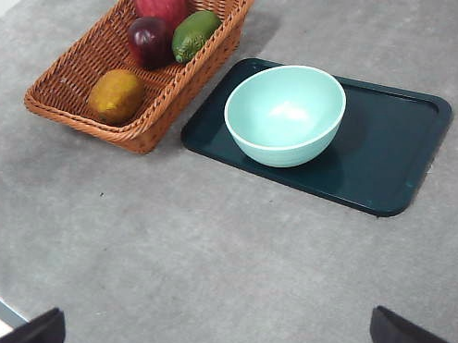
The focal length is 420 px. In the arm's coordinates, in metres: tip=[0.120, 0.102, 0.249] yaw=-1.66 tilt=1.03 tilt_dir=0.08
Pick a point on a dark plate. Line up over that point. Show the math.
Dark plate: pixel (395, 157)
Where the gripper would land: below the picture
Gap right in the picture ~ 0.124 m
Gap up in the picture ~ 0.254 m
Picture right, in the arm's axes = (cos(yaw), sin(yaw)) = (cos(-1.66), sin(-1.66)) = (-0.089, -0.996)
Picture up, in the arm's axes = (-sin(yaw), cos(yaw)) = (0.996, -0.089)
Move = gap right * picture right + gap up * picture up = 0.124 * (-0.089, -0.996) + 0.254 * (0.996, -0.089) = (0.242, -0.146) m
New position = tip + move = (0.120, 0.102) + (0.242, -0.146) = (0.362, -0.044) m
Length of the move = sqrt(0.242**2 + (-0.146)**2) = 0.283 m
Lined up before the move (within 0.02 m)? 0.283 >= 0.02, so no
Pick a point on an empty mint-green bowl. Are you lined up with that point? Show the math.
Empty mint-green bowl: pixel (284, 114)
Where the gripper would land: below the picture
Gap right in the picture ~ 0.021 m
Gap up in the picture ~ 0.327 m
Picture right, in the arm's axes = (cos(yaw), sin(yaw)) = (cos(-1.66), sin(-1.66)) = (-0.089, -0.996)
Picture up, in the arm's axes = (-sin(yaw), cos(yaw)) = (0.996, -0.089)
Move = gap right * picture right + gap up * picture up = 0.021 * (-0.089, -0.996) + 0.327 * (0.996, -0.089) = (0.324, -0.050) m
New position = tip + move = (0.120, 0.102) + (0.324, -0.050) = (0.444, 0.052) m
Length of the move = sqrt(0.324**2 + (-0.050)**2) = 0.328 m
Lined up (within 0.02 m)? 0.328 >= 0.02, so no
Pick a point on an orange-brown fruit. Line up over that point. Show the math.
Orange-brown fruit: pixel (116, 96)
Where the gripper would land: below the picture
Gap right in the picture ~ -0.168 m
Gap up in the picture ~ 0.358 m
Picture right, in the arm's axes = (cos(yaw), sin(yaw)) = (cos(-1.66), sin(-1.66)) = (-0.089, -0.996)
Picture up, in the arm's axes = (-sin(yaw), cos(yaw)) = (0.996, -0.089)
Move = gap right * picture right + gap up * picture up = -0.168 * (-0.089, -0.996) + 0.358 * (0.996, -0.089) = (0.372, 0.135) m
New position = tip + move = (0.120, 0.102) + (0.372, 0.135) = (0.492, 0.237) m
Length of the move = sqrt(0.372**2 + 0.135**2) = 0.396 m
Lined up before the move (within 0.02 m)? 0.396 >= 0.02, so no
